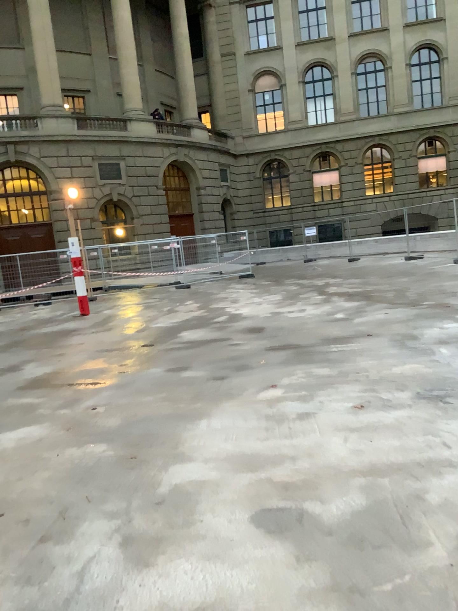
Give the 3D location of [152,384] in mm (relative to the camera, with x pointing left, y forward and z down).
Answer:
(731, 4930, 830)

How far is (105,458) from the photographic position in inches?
126

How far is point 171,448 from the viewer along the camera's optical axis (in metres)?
3.25

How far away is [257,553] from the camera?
2070 millimetres

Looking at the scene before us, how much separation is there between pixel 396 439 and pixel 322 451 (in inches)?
17.9

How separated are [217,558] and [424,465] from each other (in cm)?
123

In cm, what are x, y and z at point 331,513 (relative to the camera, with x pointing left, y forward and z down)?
(-47, 230, 97)

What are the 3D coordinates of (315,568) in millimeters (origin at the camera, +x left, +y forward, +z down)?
(-333, 1944, 1031)

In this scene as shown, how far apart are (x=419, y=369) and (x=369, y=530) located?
2.62 meters

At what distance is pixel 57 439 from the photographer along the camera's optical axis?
11.9 feet

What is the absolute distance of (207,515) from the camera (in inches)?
94.2

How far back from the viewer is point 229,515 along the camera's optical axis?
2373 mm

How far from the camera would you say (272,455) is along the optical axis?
2982 millimetres

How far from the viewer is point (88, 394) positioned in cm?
482

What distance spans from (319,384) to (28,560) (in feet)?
9.13

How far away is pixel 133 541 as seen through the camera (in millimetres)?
2250

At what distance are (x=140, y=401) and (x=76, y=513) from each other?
187cm
